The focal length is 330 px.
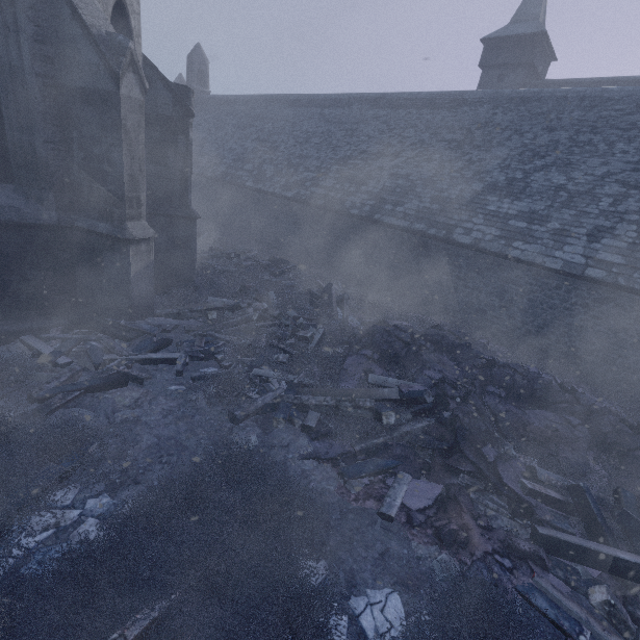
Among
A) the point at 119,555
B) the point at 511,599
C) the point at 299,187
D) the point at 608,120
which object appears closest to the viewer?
the point at 119,555

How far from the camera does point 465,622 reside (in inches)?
132

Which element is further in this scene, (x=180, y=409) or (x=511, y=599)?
(x=180, y=409)

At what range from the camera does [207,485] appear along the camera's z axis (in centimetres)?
395

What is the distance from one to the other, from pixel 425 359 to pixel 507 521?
386cm

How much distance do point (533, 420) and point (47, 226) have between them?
9898mm

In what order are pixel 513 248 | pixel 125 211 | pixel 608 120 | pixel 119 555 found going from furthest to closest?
pixel 608 120, pixel 513 248, pixel 125 211, pixel 119 555

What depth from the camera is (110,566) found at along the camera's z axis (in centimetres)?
308

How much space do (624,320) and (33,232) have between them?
13.5 meters

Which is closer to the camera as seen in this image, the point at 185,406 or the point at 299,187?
the point at 185,406

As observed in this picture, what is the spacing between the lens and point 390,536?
4.14 m

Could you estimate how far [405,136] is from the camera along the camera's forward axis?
629 inches

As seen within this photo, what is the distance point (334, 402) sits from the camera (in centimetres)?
574

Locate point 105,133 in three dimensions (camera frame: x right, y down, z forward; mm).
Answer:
(-3694, -3214, 5810)

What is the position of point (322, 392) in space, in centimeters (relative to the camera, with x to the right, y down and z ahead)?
(4, 136, 624)

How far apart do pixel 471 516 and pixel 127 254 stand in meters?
7.17

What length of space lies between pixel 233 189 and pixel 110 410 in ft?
56.6

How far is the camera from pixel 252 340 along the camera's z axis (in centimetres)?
799

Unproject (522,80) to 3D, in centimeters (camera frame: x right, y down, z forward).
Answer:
(1457, -1719, 2377)

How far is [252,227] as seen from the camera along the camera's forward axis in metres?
19.1

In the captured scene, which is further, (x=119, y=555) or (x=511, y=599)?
(x=511, y=599)

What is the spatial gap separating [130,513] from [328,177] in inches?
612

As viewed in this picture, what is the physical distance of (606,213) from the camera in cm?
972
